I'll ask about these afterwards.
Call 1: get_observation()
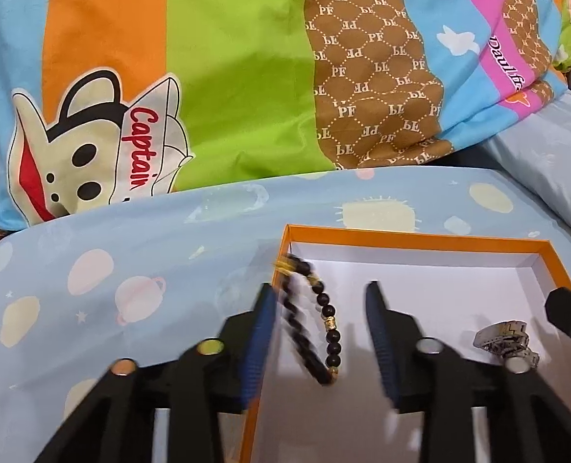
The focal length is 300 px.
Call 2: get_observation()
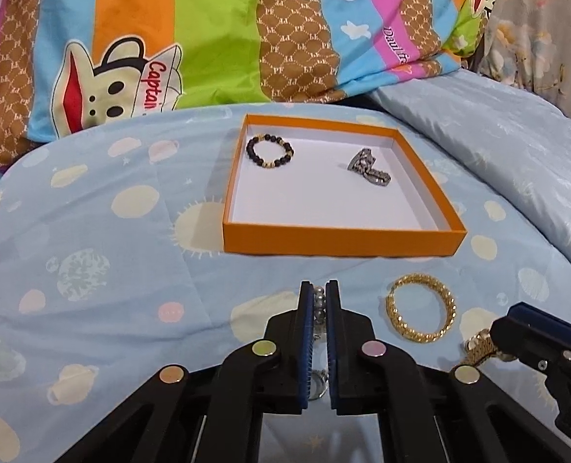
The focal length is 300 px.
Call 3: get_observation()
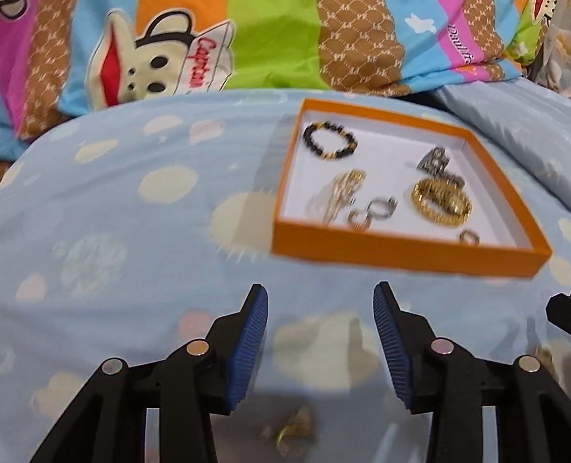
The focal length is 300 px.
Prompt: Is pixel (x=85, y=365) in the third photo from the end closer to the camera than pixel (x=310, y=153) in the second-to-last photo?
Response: Yes

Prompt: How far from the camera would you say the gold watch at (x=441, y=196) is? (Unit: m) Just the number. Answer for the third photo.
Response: 0.231

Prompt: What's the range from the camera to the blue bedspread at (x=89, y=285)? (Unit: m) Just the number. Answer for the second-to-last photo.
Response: 0.195

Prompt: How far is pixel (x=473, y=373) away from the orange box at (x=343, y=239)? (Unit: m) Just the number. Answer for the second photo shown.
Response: 0.169

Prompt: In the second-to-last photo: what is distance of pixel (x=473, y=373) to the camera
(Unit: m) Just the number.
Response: 0.060

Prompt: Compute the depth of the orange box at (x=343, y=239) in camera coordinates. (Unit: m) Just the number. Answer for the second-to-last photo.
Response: 0.227

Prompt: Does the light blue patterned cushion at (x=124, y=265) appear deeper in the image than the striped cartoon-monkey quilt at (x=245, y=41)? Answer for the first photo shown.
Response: No

